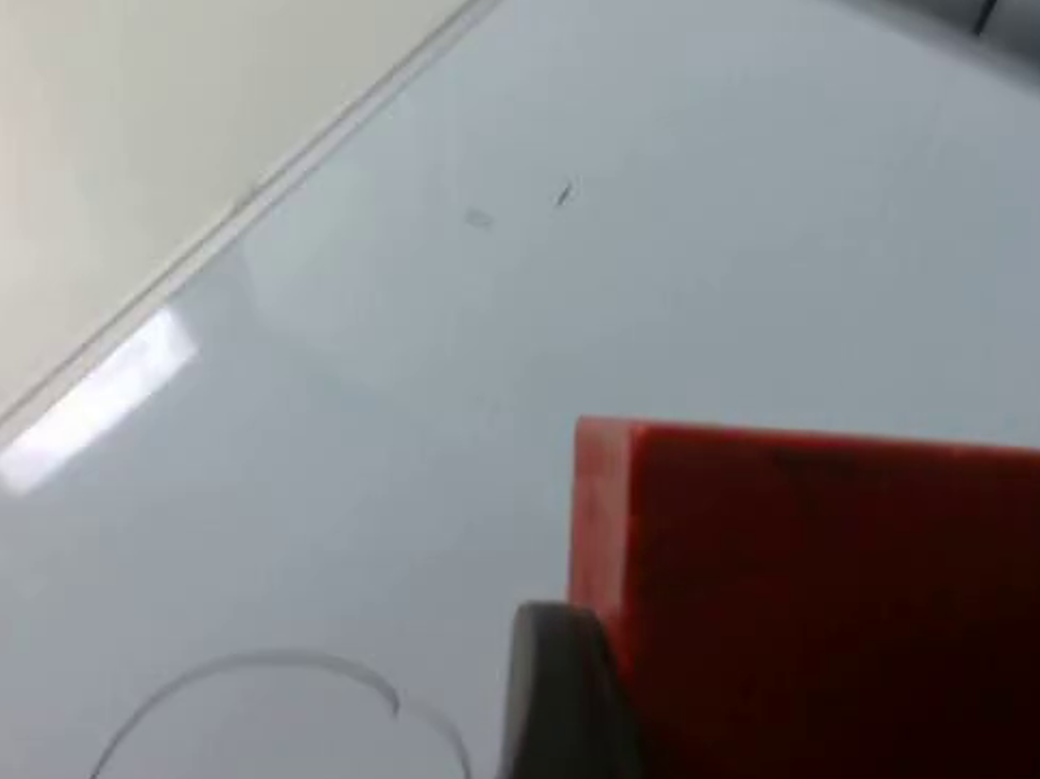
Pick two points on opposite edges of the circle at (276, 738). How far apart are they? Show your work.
Actual span ≈ 12.4 cm
Endpoints: (113, 738), (458, 738)
Apparent span = 458 − 113 = 345 px
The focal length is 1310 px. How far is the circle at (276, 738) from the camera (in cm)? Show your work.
Distance = focal length × actual span ÷ apparent span = 1310 × 12.4 ÷ 345 = 47.1 cm
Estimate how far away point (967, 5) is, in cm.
67.1
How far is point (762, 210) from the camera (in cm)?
58.5
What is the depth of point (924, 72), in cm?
62.3
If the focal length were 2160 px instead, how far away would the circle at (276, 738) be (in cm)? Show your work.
Distance = focal length × actual span ÷ apparent span = 2160 × 12.4 ÷ 345 = 77.6 cm
